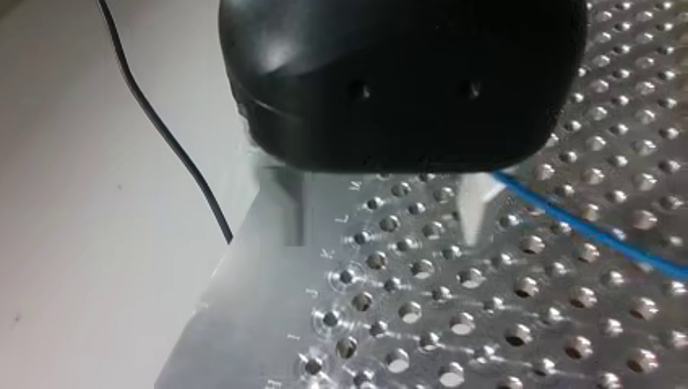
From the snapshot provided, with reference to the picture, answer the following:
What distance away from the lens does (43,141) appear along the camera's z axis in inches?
56.94

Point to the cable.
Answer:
(593, 235)

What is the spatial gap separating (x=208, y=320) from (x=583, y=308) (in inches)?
5.90

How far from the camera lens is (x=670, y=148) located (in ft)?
0.709

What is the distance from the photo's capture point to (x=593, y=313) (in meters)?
0.182

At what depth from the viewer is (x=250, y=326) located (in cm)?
20.6

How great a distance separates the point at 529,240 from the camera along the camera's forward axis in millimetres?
205

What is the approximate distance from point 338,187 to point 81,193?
4.076ft

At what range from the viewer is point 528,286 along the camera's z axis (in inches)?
7.62

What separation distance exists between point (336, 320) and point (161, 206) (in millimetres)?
1085

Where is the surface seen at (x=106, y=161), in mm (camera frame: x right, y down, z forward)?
(-657, -132, 1336)

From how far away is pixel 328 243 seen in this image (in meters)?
0.223

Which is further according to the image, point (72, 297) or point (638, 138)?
point (72, 297)

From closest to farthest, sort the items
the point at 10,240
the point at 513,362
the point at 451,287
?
1. the point at 513,362
2. the point at 451,287
3. the point at 10,240

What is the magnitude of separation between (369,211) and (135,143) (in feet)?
4.224

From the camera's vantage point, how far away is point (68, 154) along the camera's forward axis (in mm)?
1387

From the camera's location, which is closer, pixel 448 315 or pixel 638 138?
pixel 448 315

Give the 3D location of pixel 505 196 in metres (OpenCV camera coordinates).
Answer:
(0.069, -0.006, 0.219)
